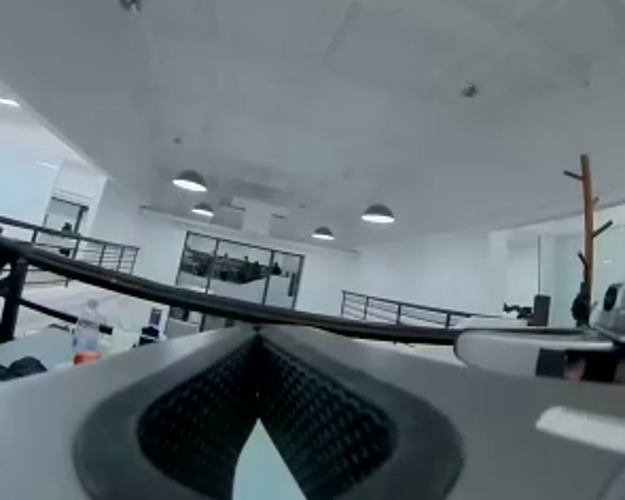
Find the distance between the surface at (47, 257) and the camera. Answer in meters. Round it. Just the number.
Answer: 1.1
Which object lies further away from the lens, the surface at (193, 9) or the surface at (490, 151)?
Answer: surface at (490, 151)
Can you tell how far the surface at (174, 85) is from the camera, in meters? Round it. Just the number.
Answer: 4.1
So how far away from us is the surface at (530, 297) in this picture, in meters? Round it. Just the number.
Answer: 5.5
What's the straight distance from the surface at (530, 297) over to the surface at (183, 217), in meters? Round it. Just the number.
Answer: 7.6
